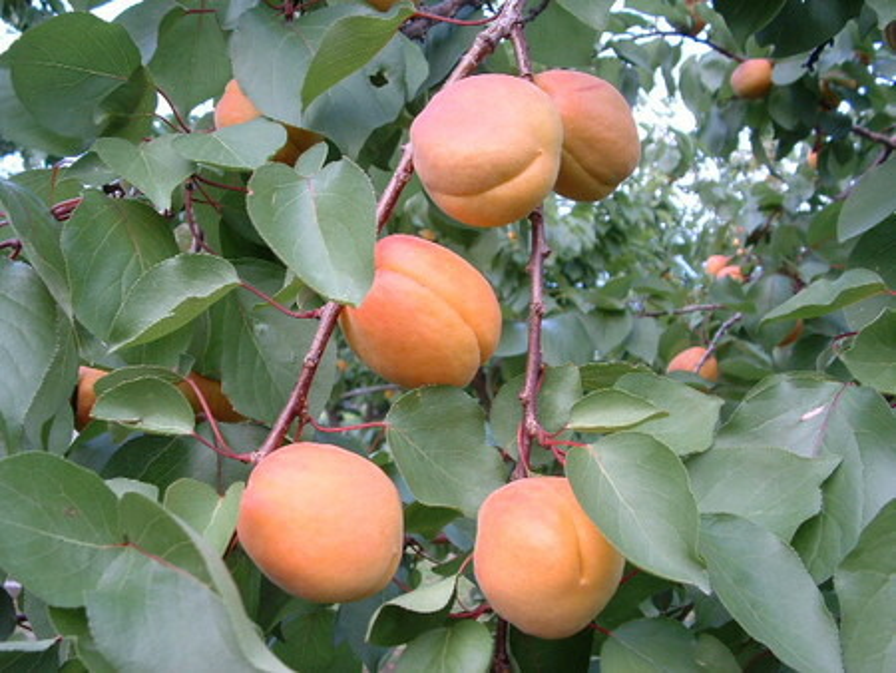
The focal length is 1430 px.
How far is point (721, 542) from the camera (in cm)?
45.0
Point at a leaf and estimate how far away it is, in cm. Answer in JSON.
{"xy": [640, 502], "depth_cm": 42.1}
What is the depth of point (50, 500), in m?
0.411
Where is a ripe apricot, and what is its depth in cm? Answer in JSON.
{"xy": [321, 522], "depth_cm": 42.2}
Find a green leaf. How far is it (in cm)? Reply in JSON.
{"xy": [761, 486], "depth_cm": 46.7}
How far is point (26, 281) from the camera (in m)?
0.495
